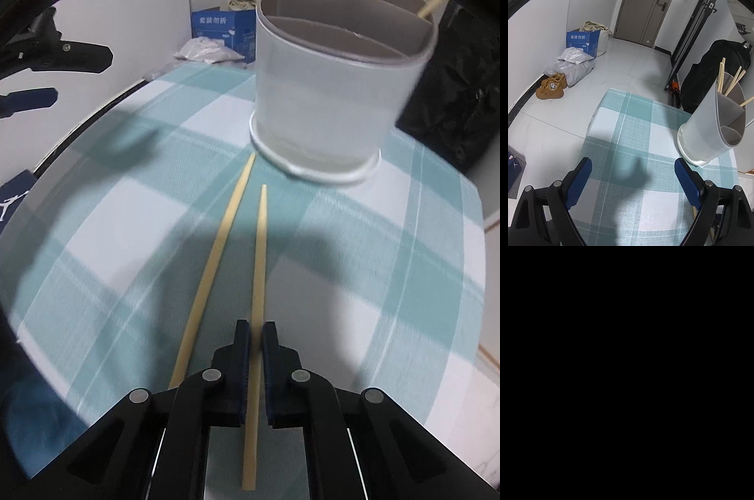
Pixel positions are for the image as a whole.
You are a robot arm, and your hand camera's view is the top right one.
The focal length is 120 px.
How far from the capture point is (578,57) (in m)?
0.873

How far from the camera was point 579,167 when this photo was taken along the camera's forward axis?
0.280ft

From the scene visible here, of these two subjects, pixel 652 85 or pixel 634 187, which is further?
pixel 652 85

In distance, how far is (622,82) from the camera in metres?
1.035

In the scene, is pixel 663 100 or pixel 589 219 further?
pixel 663 100

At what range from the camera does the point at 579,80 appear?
911 mm

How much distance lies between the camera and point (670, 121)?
0.281 meters

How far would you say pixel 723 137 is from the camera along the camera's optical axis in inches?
5.42

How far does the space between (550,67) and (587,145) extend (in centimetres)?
105.2

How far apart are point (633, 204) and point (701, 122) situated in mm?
177

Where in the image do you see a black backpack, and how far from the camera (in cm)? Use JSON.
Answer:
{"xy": [715, 69], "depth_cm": 35.1}

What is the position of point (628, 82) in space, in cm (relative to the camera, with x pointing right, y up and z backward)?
(-2.6, 38.7, -105.8)

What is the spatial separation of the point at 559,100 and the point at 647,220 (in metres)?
0.891

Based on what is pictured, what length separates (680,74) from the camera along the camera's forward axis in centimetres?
117.3

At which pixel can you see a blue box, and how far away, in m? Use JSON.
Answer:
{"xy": [583, 41], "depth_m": 0.869}

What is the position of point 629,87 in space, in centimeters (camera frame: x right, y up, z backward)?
(-1.7, 32.0, -101.5)

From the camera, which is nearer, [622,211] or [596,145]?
[622,211]

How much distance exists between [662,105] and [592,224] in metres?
0.308

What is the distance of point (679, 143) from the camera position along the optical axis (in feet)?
0.759
